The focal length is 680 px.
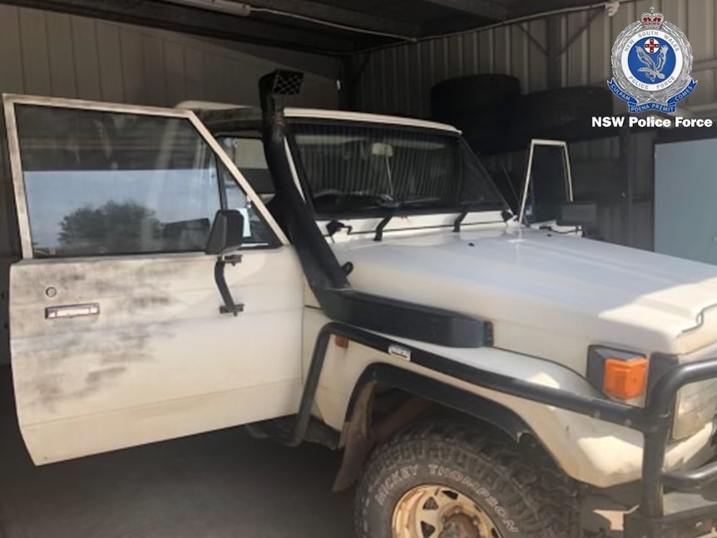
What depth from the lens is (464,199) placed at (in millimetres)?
4031

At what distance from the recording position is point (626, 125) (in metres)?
7.29

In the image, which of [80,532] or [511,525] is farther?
[80,532]

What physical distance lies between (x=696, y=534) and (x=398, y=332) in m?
1.23

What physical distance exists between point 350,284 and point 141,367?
3.09 feet

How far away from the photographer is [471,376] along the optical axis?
2.37m

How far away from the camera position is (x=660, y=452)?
207cm

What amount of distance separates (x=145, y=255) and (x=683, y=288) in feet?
7.25

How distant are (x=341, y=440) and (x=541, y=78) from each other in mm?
6902

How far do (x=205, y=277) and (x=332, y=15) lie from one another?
6.01 m

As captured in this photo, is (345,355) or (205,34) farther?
(205,34)

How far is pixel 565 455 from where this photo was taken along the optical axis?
2184 millimetres

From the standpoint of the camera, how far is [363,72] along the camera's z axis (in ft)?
33.2

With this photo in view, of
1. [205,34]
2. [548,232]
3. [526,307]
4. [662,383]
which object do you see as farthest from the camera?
[205,34]

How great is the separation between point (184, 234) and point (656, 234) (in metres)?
6.43

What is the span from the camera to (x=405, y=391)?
2635 millimetres

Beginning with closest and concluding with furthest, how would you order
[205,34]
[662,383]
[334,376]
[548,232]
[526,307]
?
[662,383] < [526,307] < [334,376] < [548,232] < [205,34]

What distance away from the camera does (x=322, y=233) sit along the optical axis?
3.19 metres

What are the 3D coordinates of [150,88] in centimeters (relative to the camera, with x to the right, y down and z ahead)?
(-249, -216, 809)

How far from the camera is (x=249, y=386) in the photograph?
3012 mm

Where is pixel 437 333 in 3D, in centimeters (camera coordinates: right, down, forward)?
(30, 25, 255)

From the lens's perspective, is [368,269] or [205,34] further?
[205,34]

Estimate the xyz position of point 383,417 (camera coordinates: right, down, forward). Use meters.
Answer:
(0.11, 0.63, 2.86)
